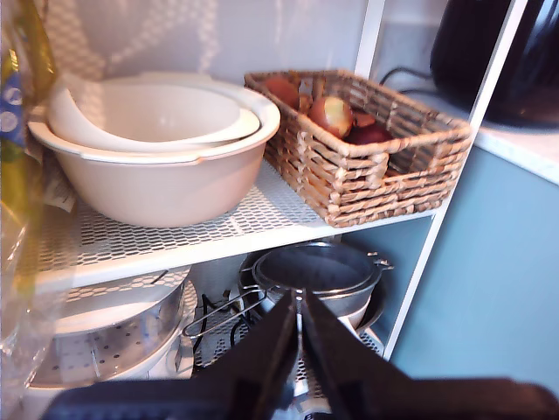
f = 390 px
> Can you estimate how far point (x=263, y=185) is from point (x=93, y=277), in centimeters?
24.3 centimeters
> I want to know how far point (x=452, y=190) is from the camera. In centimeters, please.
54.2 centimeters
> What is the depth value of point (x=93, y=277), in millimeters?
378 millimeters
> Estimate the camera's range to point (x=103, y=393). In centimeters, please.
5.6 centimeters
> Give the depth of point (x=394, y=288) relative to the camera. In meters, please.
0.704 meters
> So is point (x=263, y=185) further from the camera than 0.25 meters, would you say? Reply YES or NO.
YES
